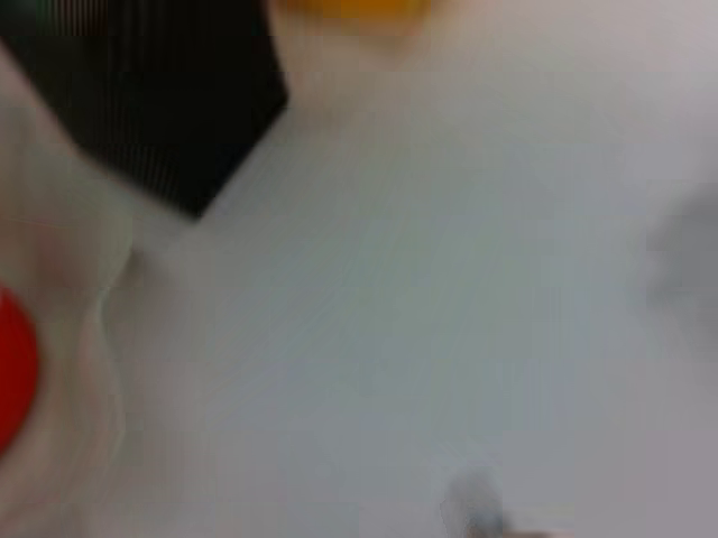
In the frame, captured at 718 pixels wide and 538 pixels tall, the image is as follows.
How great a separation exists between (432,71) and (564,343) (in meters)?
0.131

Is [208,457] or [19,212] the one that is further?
[19,212]

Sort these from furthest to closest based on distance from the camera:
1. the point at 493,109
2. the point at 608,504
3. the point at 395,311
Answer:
the point at 493,109 > the point at 395,311 > the point at 608,504

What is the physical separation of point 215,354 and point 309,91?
0.403ft

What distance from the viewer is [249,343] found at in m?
0.261

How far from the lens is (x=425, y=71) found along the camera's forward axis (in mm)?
298

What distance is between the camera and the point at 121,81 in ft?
0.716

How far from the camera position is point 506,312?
0.254 metres

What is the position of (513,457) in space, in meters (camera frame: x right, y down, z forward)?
(0.055, 0.064, 0.235)

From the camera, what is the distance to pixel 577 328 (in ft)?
0.818

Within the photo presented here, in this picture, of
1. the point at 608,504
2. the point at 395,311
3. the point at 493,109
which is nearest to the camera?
the point at 608,504

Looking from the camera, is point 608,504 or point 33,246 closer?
point 608,504

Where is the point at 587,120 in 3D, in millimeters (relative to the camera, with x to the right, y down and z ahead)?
(96, -62, 281)

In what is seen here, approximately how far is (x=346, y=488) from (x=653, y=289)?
132 millimetres

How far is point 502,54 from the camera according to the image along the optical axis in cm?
29.7

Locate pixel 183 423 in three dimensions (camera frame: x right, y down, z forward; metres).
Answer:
(-0.062, 0.056, 0.252)

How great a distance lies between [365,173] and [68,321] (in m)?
0.130

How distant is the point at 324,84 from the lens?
0.301 meters

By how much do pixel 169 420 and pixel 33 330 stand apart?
2.46 inches

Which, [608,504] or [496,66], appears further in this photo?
[496,66]

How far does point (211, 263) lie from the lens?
0.275 m

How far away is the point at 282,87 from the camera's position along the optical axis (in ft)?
0.948
